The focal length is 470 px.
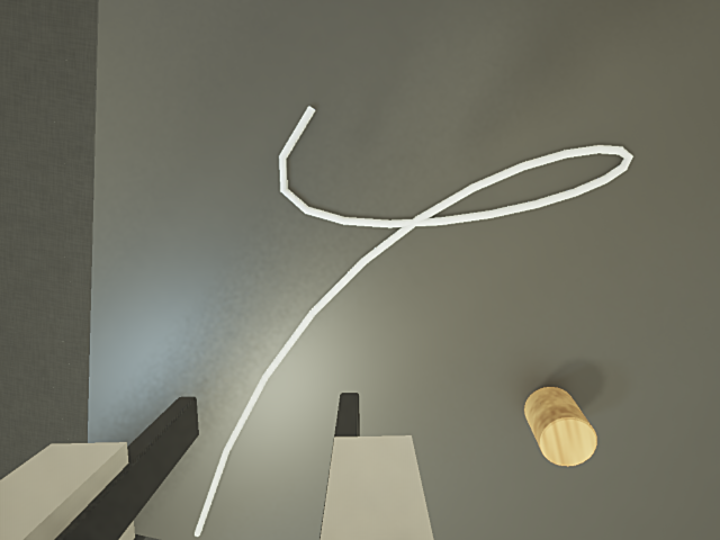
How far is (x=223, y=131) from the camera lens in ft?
0.767

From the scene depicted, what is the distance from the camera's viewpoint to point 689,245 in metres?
0.226

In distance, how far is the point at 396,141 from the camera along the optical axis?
22.7cm

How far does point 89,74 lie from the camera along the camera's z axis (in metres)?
0.910

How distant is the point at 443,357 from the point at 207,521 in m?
0.181

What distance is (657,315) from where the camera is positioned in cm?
23.5

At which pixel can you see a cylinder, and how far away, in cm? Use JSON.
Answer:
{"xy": [559, 426], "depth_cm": 22.0}

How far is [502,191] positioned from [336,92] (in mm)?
93

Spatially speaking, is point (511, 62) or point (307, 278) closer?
point (511, 62)

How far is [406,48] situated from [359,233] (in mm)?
89

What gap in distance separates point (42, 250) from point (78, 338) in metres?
0.205

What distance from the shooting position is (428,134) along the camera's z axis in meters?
0.225

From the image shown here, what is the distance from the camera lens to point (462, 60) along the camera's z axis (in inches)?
8.51

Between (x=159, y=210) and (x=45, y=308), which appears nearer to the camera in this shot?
(x=159, y=210)

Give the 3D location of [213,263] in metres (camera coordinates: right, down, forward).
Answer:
(-0.078, -0.003, 0.251)

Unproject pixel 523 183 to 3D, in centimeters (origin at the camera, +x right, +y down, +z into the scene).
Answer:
(7.9, -4.1, 22.6)

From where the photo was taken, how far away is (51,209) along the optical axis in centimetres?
98.2
